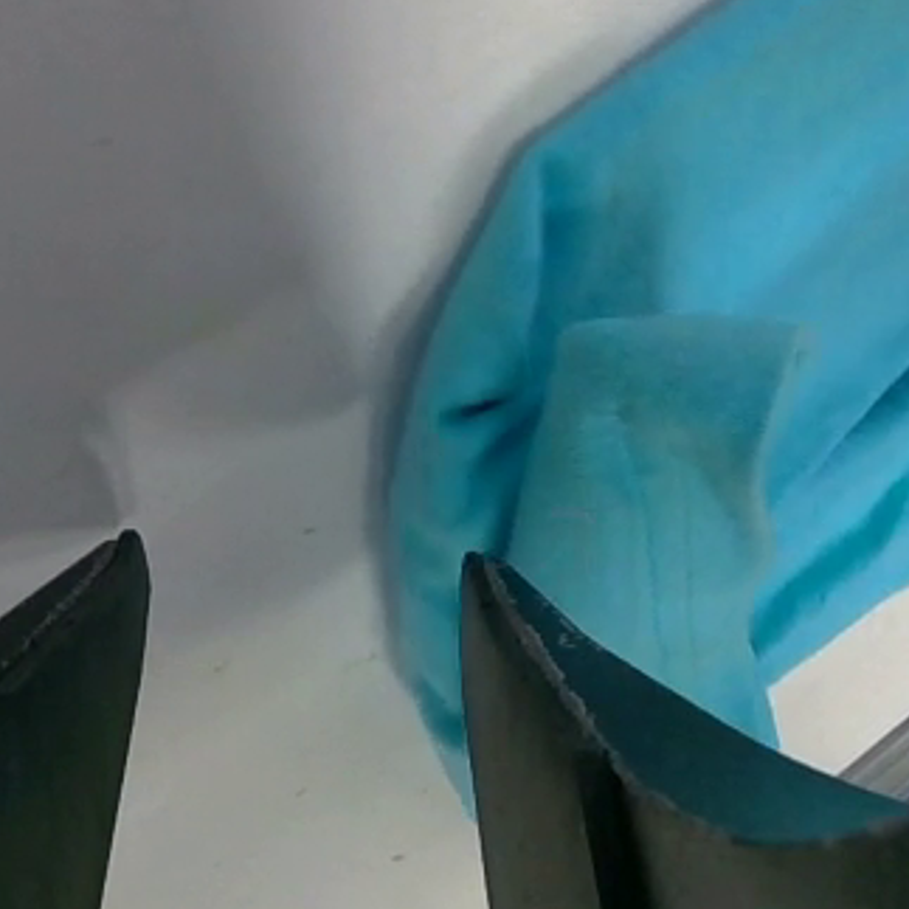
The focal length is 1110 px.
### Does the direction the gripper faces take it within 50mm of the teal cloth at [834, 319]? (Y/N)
N.

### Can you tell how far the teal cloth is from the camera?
213mm from the camera.

